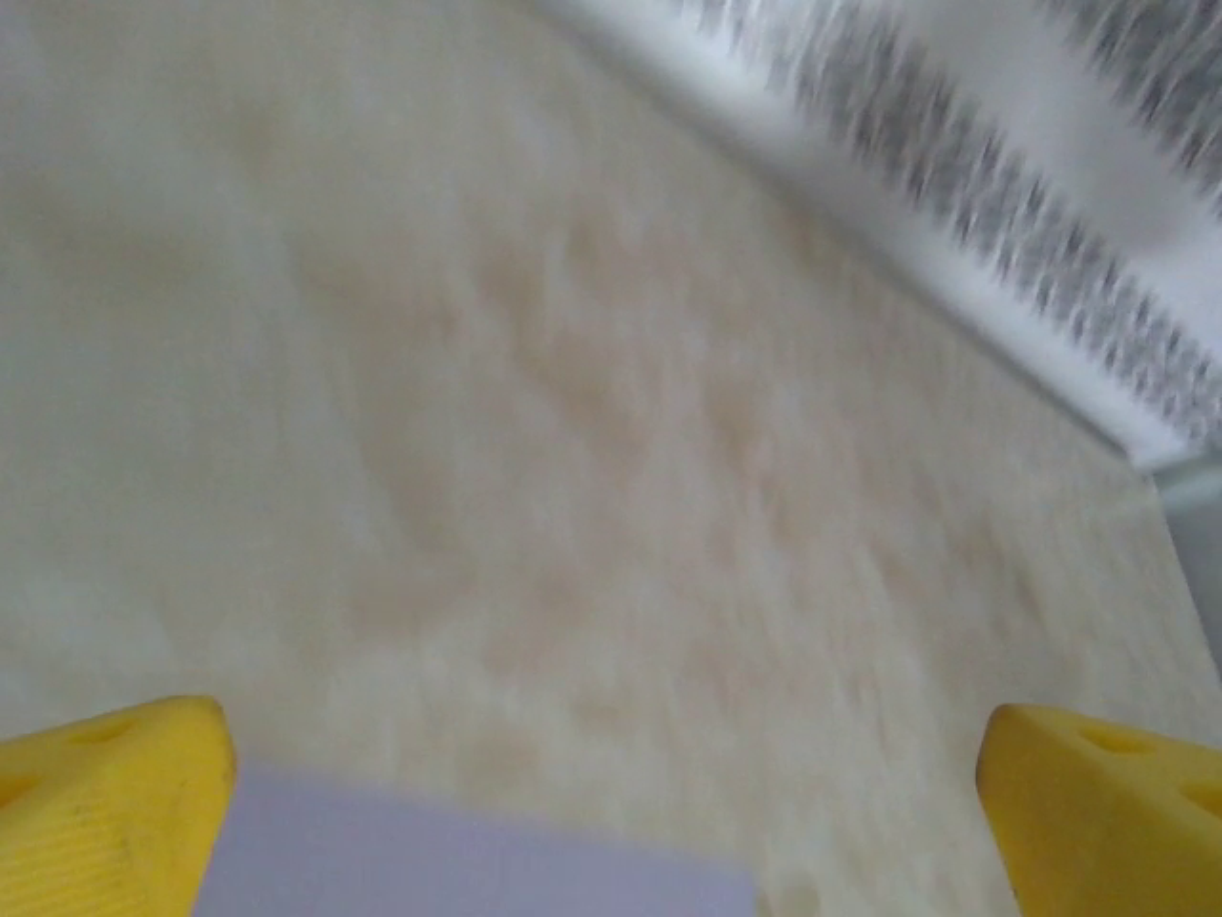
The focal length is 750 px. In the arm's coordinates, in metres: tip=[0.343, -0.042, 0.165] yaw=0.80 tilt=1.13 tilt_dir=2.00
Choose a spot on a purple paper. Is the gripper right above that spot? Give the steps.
Purple paper: at (308, 849)
Where the gripper would land: (257, 831)
Offset right in the picture ≈ 0.013 m
Offset up in the picture ≈ -0.004 m
Picture right, in the arm's axes = (cos(yaw), sin(yaw)) = (cos(0.80), sin(0.80)) = (0.697, 0.717)
Picture up, in the arm's axes = (-sin(yaw), cos(yaw)) = (-0.717, 0.697)
Move = offset right × picture right + offset up × picture up = 0.013 × (0.697, 0.717) + (-0.004) × (-0.717, 0.697) = (0.012, 0.007) m
Target = tip + move = (0.343, -0.042) + (0.012, 0.007) = (0.355, -0.035) m
Length of the move = √(0.012² + 0.007²) = 0.014 m
Lined up (within 0.02 m)? 0.014 < 0.02, so yes
